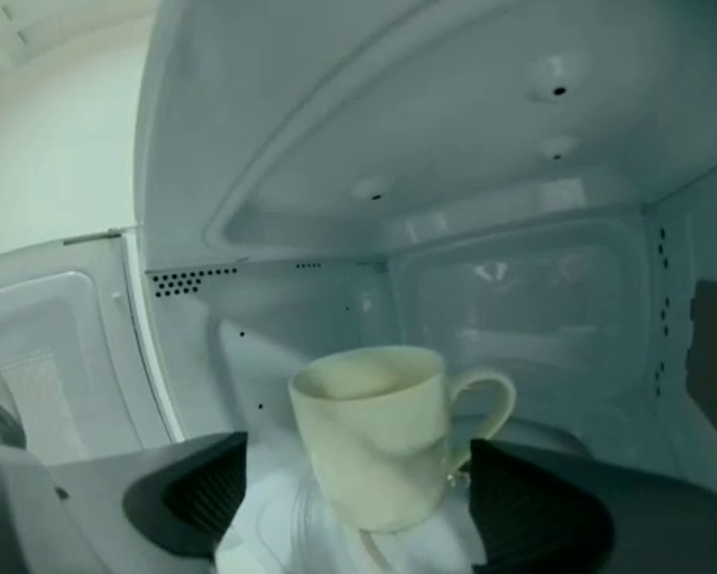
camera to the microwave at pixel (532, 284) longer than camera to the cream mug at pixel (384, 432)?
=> yes
